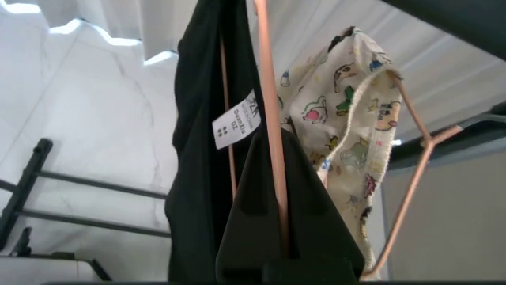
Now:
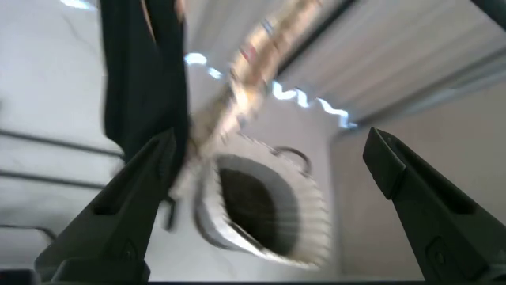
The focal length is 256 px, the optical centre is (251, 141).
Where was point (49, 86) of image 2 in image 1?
[97, 127]
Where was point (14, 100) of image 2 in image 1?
[67, 143]
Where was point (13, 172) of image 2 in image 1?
[65, 214]
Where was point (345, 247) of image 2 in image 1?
out of view
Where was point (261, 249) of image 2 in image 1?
out of view
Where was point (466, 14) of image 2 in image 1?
out of view
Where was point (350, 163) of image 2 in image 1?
[409, 202]
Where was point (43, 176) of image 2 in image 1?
[90, 218]
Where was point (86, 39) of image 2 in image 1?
[132, 77]
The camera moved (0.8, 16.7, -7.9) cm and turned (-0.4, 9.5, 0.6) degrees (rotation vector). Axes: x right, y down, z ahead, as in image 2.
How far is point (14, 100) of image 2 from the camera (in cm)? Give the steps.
In image 1: (67, 143)
Lens distortion: too large to triangulate
Depth by eye ≈ 96.2 cm
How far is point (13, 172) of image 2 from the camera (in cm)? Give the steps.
In image 1: (65, 214)
Lens distortion: too large to triangulate
Depth by eye ≈ 89.3 cm
